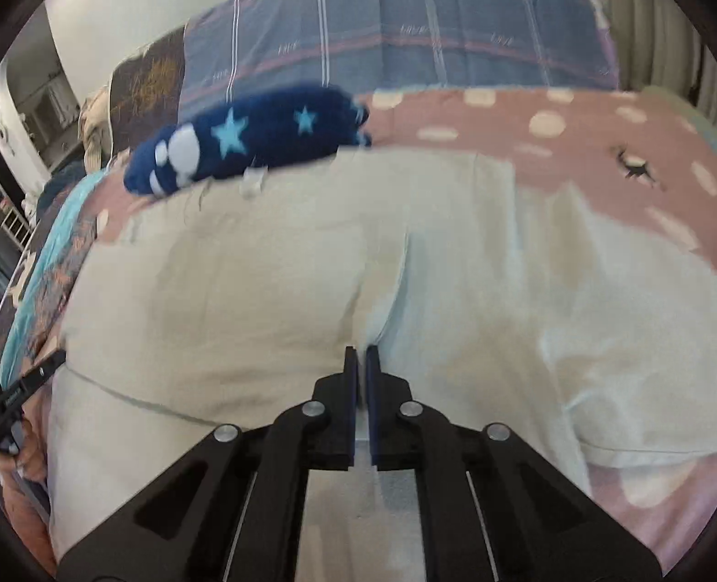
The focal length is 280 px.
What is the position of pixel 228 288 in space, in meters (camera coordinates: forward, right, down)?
(0.179, -0.089, -0.002)

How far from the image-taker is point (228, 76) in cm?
62.5

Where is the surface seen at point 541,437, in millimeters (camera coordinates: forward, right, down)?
(84, 73, 59)

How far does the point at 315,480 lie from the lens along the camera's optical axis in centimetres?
10.6

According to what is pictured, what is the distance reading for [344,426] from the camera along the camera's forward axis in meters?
0.077

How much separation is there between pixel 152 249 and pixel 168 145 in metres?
0.159

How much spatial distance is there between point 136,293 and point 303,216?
0.177m

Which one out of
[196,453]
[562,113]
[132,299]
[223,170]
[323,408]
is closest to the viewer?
[196,453]

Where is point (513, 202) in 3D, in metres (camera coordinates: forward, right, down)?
(0.156, 0.100, -0.056)

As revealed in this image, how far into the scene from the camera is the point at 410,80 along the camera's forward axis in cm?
55.2

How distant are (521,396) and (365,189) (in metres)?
0.172

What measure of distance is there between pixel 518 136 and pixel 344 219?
0.371 meters

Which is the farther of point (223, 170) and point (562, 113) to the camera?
point (562, 113)

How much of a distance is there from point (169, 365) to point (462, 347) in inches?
7.10

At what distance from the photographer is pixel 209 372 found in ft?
0.476

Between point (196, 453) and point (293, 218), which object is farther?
point (293, 218)

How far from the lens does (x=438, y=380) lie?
0.387 feet

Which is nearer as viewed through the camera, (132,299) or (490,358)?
(490,358)

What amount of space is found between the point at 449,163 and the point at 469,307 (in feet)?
0.416

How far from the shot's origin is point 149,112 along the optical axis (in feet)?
2.282

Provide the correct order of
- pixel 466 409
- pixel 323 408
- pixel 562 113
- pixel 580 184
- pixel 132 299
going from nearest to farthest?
pixel 323 408, pixel 466 409, pixel 580 184, pixel 132 299, pixel 562 113

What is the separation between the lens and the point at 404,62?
536 mm

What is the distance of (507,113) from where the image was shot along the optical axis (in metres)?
0.397
